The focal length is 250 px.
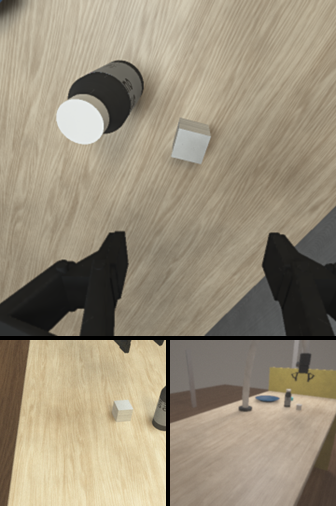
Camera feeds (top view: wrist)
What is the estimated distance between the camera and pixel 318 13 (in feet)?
0.729

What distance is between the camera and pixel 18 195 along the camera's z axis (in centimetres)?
35.1

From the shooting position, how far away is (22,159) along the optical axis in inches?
12.65

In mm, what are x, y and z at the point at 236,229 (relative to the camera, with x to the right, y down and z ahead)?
(100, 88, 358)

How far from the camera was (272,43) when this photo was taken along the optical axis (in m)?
0.237

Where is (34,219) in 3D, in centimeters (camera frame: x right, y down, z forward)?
(-19.4, 7.4, 37.2)

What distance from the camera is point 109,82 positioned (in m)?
0.181

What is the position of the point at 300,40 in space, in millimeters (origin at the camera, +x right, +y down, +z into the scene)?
(128, -122, 234)

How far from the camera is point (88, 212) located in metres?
0.359

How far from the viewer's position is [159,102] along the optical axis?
27.3cm

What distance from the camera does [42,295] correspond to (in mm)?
94

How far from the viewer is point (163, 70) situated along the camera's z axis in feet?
0.841
